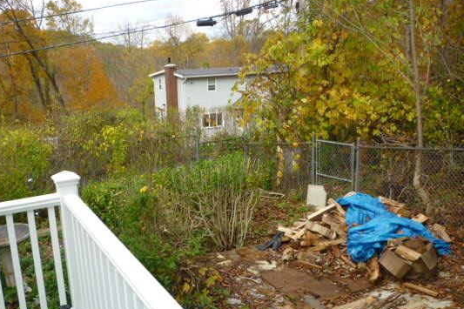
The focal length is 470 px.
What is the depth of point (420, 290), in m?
4.63
